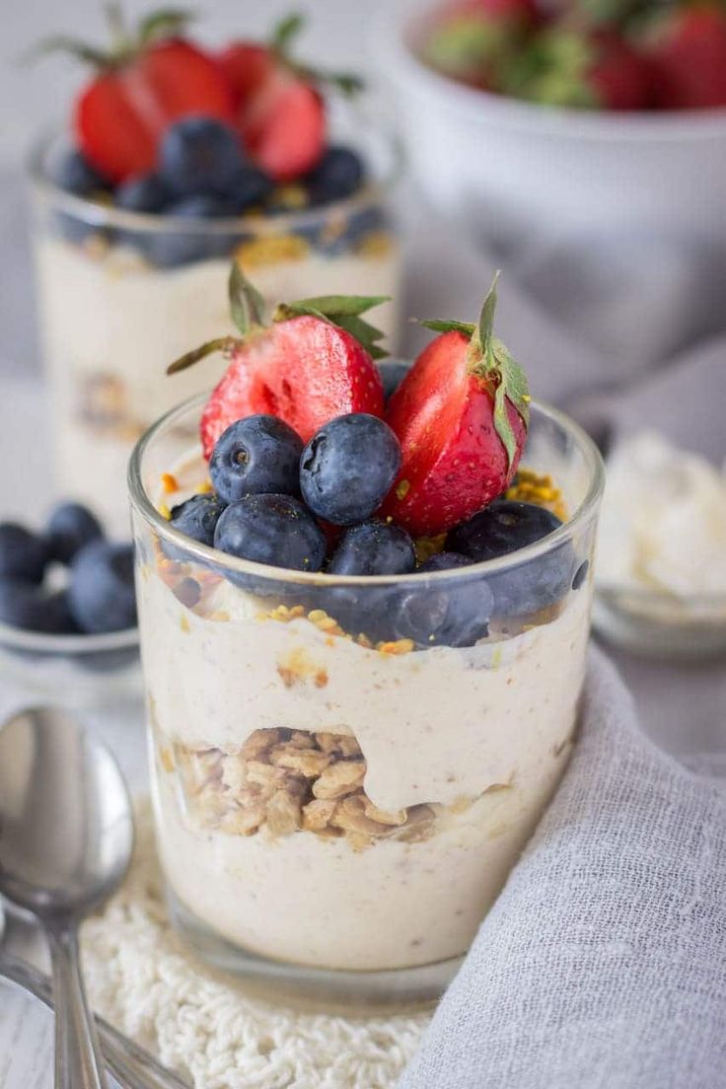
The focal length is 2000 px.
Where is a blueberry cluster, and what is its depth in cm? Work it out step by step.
Position in the image: (357, 541)
Opposite edges: (210, 474), (553, 603)
Apparent size = √((553 - 210)² + (603 - 474)²) = 366 px
Physical size ≈ 5.9 cm
Depth = focal length × physical size / apparent size = 2000 × 5.9 / 366 = 32.2 cm
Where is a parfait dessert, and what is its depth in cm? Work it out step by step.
Position in the image: (358, 634)
Opposite edges: (353, 993), (380, 302)
Apparent size = √((380 - 353)² + (993 - 302)²) = 692 px
Physical size ≈ 11.6 cm
Depth = focal length × physical size / apparent size = 2000 × 11.6 / 692 = 33.5 cm
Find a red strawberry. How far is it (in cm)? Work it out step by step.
Position in the image: (458, 427)
Opposite edges: (429, 534), (494, 283)
Apparent size = √((494 - 429)² + (534 - 283)²) = 259 px
Physical size ≈ 4.3 cm
Depth = focal length × physical size / apparent size = 2000 × 4.3 / 259 = 33.2 cm
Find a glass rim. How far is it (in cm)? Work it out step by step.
Position in the image: (363, 580)
Opposite edges: (140, 515), (588, 519)
Apparent size = √((588 - 140)² + (519 - 515)²) = 448 px
Physical size ≈ 7.3 cm
Depth = focal length × physical size / apparent size = 2000 × 7.3 / 448 = 32.6 cm
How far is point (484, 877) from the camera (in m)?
0.354
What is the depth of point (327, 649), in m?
0.320
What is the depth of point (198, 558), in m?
0.324
